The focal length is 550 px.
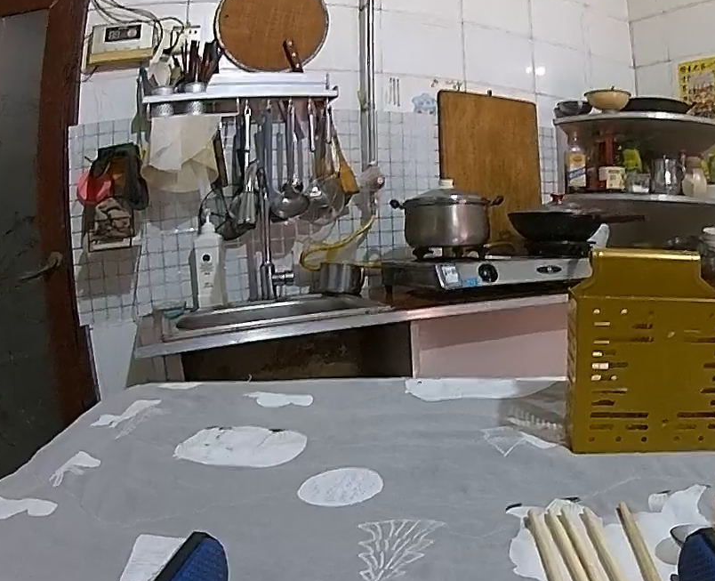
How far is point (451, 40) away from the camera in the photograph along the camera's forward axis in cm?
191.0

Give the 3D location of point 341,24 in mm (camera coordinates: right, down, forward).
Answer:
(-85, -924, 1754)

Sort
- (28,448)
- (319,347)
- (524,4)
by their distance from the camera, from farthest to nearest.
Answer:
(524,4) → (28,448) → (319,347)

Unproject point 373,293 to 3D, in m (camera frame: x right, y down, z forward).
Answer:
(0.046, 0.007, 1.643)

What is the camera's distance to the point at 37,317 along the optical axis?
4.918 feet

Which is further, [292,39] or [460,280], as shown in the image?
[292,39]

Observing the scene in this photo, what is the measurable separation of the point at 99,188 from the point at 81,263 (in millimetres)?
230

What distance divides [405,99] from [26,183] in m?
1.28

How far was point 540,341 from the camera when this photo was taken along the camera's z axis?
1474mm

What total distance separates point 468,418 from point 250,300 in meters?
1.26

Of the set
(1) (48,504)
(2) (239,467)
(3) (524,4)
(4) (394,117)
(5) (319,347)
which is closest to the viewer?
(1) (48,504)

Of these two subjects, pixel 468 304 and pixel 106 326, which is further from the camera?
pixel 106 326

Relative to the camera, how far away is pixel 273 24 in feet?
5.42

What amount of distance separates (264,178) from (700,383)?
136.1 centimetres

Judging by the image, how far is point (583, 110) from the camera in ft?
6.57

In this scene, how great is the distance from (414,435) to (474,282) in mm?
958

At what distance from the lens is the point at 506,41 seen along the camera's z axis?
2.00 m

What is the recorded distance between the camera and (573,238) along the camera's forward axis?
1649mm

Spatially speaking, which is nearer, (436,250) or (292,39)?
(436,250)

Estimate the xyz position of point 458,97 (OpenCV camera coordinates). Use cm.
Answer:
(34.3, -71.6, 191.2)

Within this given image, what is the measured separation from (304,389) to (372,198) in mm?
1219

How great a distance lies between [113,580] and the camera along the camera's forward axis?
0.27m

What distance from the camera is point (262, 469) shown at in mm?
421
